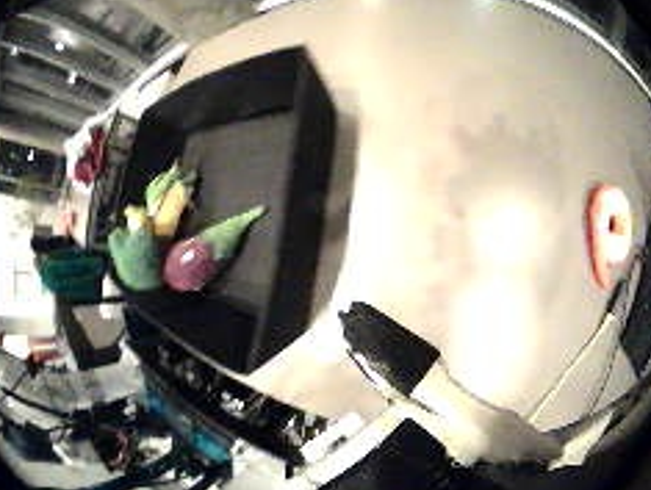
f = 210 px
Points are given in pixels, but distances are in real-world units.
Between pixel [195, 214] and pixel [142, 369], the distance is 45.4 cm.
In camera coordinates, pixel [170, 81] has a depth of 125.7 cm.
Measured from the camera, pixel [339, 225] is 30.4 cm away.
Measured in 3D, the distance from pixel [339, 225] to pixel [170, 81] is 227.1 cm.
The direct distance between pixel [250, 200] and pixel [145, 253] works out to 20.1 cm.
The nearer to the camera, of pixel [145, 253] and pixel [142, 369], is pixel [145, 253].
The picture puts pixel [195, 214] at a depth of 39.2 cm.
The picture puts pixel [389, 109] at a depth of 28.3 cm.
